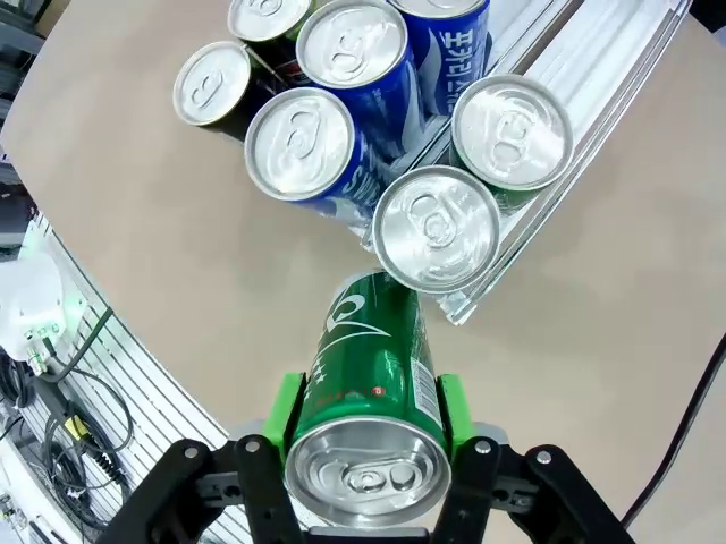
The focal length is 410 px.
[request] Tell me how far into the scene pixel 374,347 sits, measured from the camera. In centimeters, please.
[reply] It's about 13.3 centimeters away.
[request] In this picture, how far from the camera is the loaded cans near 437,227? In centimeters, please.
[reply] It's roughly 15.9 centimeters from the lens.
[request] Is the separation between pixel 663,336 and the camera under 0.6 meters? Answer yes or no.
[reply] yes
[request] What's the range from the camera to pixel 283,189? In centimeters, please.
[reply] Around 17.4 centimeters.
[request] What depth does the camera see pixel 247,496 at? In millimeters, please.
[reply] Its depth is about 84 millimeters.
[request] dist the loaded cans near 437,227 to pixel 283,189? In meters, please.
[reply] They're about 0.069 meters apart.
